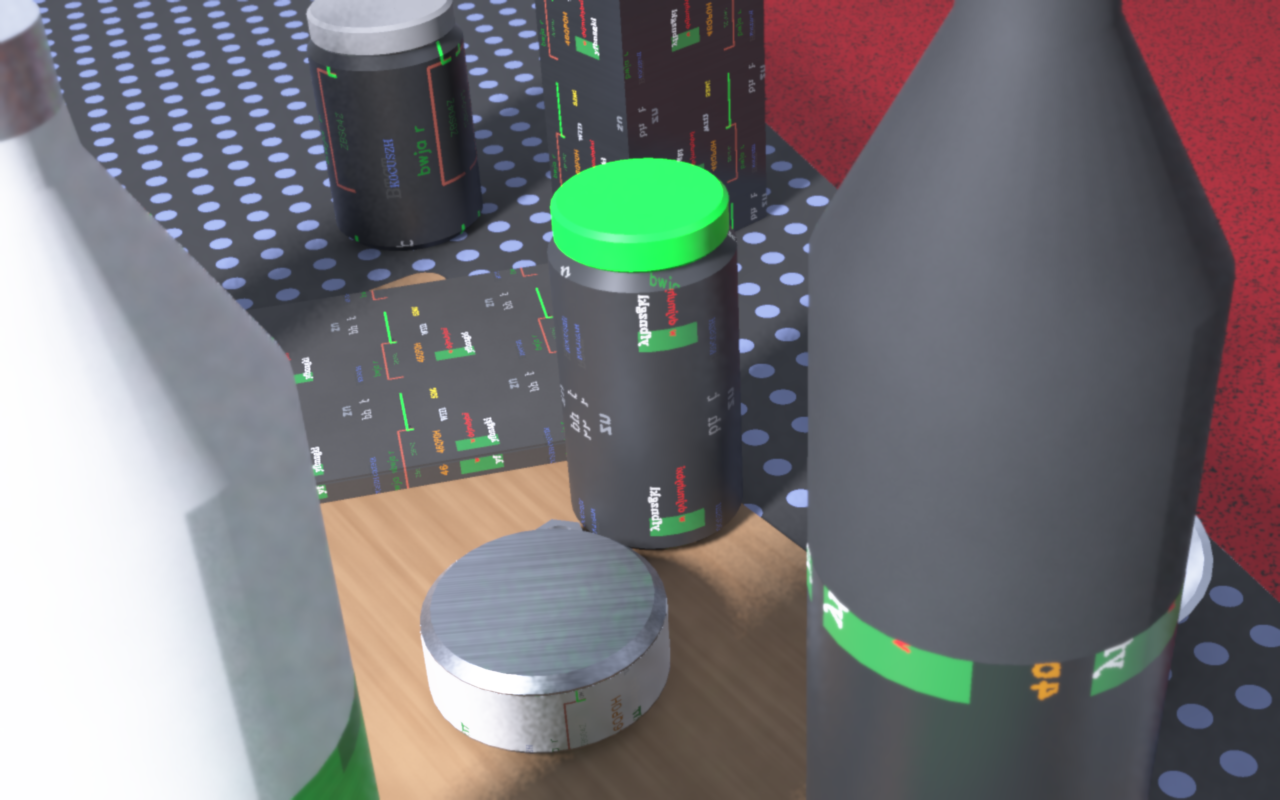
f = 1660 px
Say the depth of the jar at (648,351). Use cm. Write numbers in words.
Fifty-eight centimetres.

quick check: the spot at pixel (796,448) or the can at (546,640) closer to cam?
The can at (546,640).

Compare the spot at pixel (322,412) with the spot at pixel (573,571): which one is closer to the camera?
The spot at pixel (573,571).

